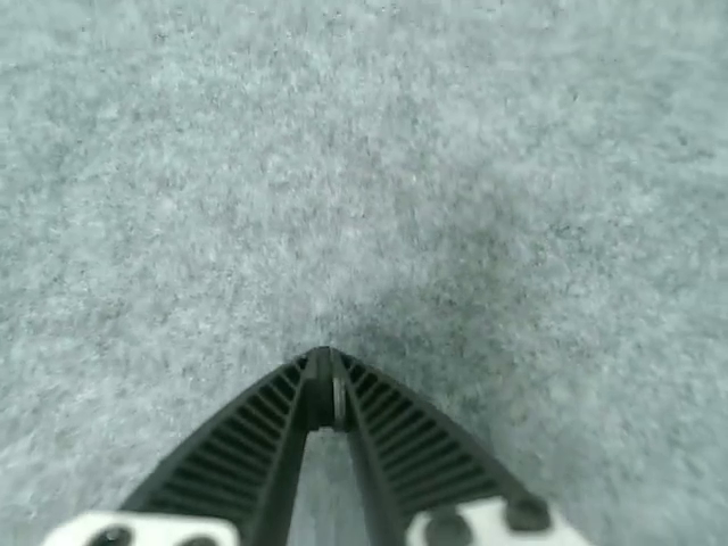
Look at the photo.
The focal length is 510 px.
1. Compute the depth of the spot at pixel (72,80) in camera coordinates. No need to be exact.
about 20 centimeters
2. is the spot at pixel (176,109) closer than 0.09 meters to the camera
nope
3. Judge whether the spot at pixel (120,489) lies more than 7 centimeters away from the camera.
yep
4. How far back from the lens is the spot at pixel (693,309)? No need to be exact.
about 18 centimeters
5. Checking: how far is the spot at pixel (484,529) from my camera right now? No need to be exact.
about 7 centimeters
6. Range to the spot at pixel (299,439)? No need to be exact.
about 11 centimeters
